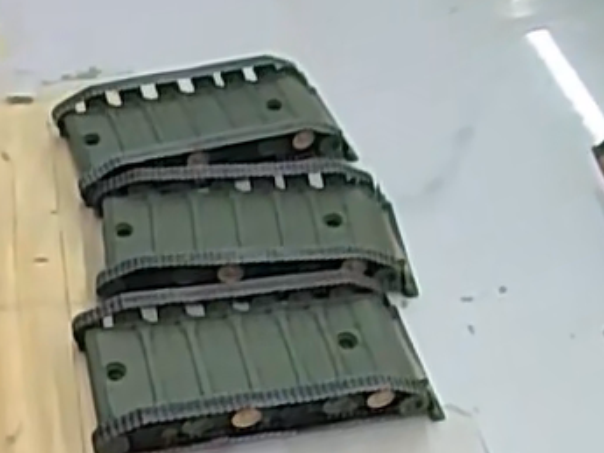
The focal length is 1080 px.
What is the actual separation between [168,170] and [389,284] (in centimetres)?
7.9

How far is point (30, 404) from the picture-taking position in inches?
11.28

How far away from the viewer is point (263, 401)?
28.0cm

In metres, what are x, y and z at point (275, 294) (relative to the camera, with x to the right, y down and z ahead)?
(-0.008, 0.020, 0.312)

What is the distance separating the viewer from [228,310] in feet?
1.003

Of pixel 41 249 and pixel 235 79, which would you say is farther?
pixel 235 79

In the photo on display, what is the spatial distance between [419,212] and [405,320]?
4.8 cm

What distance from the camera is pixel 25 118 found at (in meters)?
0.382

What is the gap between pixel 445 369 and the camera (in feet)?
1.062

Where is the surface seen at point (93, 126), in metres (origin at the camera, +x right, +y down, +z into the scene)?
(-0.071, -0.034, 0.365)

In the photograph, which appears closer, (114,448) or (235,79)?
(114,448)

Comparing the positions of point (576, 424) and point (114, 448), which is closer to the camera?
point (114, 448)

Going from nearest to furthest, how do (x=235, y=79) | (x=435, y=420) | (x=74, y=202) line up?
(x=435, y=420)
(x=74, y=202)
(x=235, y=79)

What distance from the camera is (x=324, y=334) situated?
0.306 meters

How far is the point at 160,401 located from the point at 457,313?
0.352 feet

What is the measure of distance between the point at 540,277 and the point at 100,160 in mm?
147

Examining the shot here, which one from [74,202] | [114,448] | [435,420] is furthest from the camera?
[74,202]

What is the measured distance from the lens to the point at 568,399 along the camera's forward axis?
31.8 cm

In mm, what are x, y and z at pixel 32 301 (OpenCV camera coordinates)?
(-79, 22, 313)

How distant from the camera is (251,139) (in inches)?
14.20

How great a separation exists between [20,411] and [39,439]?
10mm

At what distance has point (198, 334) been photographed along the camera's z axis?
0.300 meters
